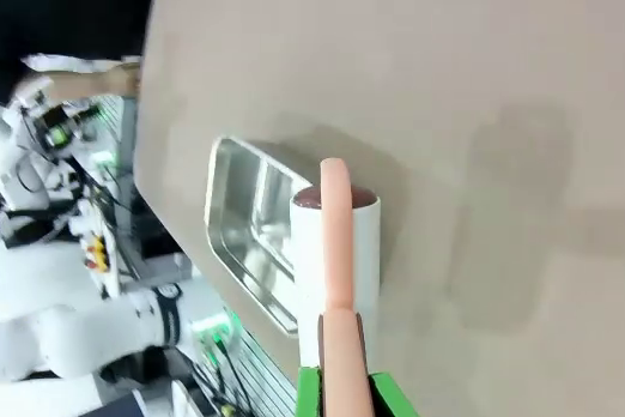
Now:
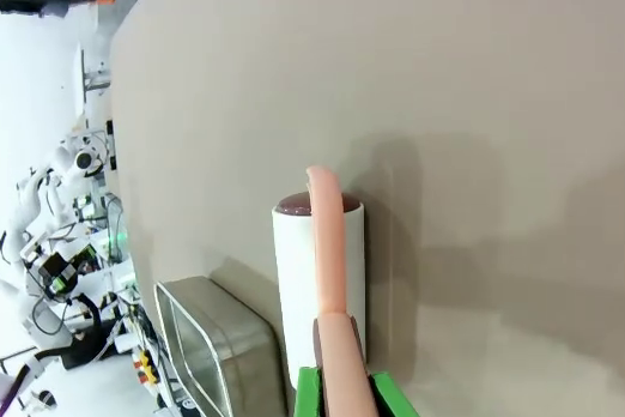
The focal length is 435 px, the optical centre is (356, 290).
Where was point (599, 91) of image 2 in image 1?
out of view
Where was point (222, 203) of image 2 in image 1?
[333, 71]
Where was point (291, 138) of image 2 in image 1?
[474, 26]
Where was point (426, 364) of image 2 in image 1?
[576, 261]
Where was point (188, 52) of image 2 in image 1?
out of view
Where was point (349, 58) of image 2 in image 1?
out of view
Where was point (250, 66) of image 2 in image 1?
out of view
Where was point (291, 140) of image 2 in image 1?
[475, 28]
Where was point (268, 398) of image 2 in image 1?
hidden
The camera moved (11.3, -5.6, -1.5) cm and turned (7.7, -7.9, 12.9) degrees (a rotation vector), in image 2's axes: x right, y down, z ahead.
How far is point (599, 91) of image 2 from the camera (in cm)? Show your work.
In image 1: out of view, so can't triangulate
Estimated depth ≈ 11.6 cm
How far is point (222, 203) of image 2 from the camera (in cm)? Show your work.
In image 1: (333, 71)
Lens distortion: too large to triangulate
Estimated depth ≈ 37.1 cm
